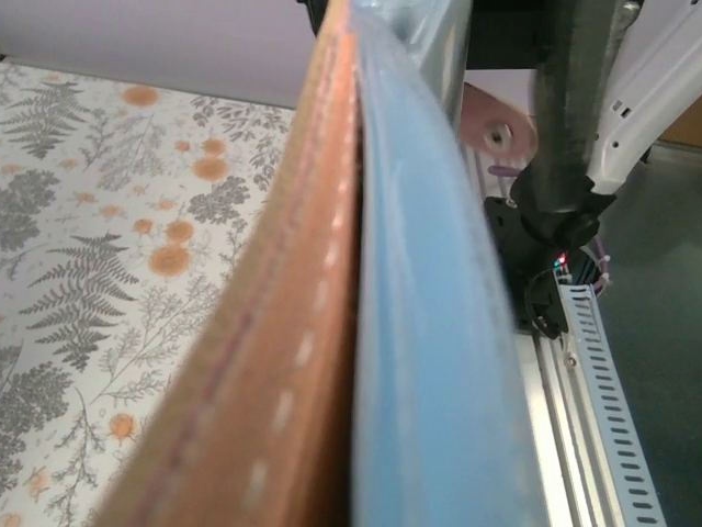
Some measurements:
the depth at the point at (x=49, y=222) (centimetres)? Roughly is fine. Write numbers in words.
fifty centimetres
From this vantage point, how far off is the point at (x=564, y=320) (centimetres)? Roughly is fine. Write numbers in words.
fifty-two centimetres
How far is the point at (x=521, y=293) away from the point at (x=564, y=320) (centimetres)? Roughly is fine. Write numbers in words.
five centimetres
